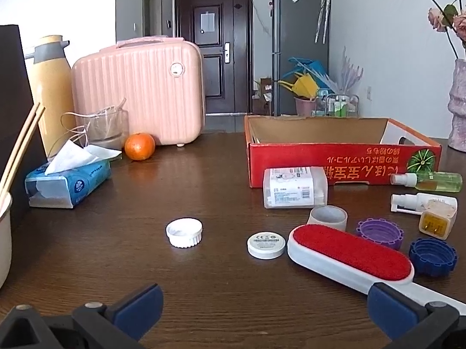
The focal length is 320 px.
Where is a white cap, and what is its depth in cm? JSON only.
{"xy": [183, 233], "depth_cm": 34.9}
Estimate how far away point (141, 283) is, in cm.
29.2
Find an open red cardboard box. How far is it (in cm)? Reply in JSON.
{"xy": [337, 163], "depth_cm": 47.8}
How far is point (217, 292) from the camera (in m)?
0.284
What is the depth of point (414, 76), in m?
1.370
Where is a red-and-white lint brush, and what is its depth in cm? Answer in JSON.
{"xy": [350, 255], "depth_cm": 28.8}
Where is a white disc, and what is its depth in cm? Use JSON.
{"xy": [266, 245], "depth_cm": 33.7}
